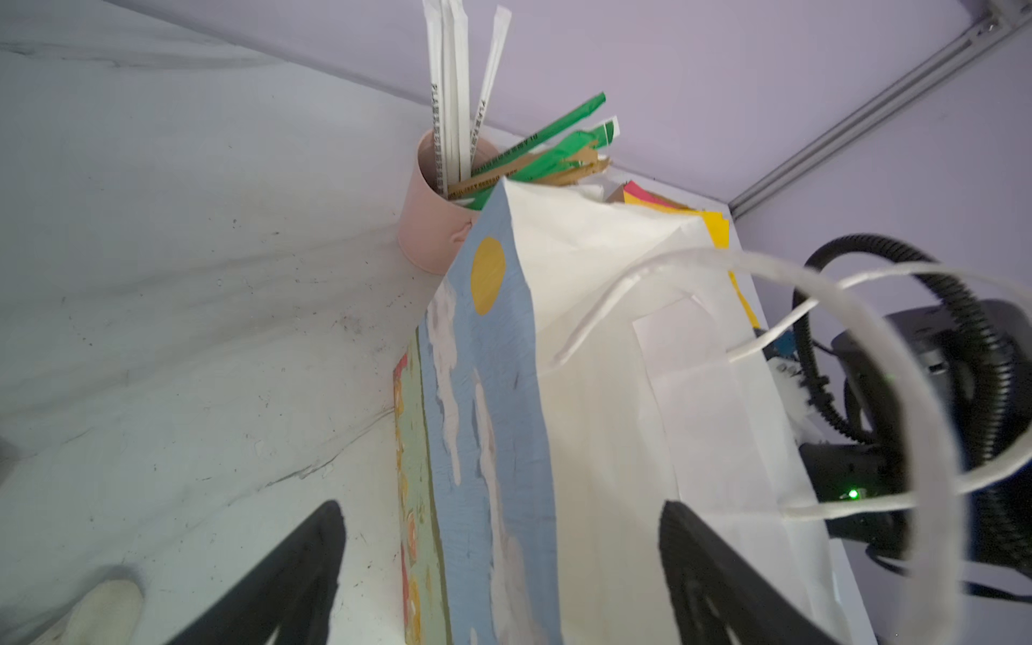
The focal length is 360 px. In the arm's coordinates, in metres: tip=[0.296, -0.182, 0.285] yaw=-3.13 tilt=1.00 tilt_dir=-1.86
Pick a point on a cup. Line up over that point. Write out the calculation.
Cup: at (435, 224)
Going straight down, the gripper lands at: (373, 518)
Error right in the picture: about 0.012 m
Error up in the picture: about 0.231 m
Picture right, in the arm's axes = (cos(yaw), sin(yaw)) = (cos(-3.13), sin(-3.13)) = (-1.000, -0.012)
Picture up, in the arm's axes = (-sin(yaw), cos(yaw)) = (0.012, -1.000)
Move = error right * picture right + error up * picture up = 0.012 * (-1.000, -0.012) + 0.231 * (0.012, -1.000) = (-0.009, -0.231) m
Target = tip + move = (0.296, -0.182) + (-0.009, -0.231) = (0.287, -0.413) m
Length of the move = sqrt((-0.009)^2 + (-0.231)^2) = 0.231 m
Lined up before moving (within 0.02 m)? 0.231 >= 0.02, so no
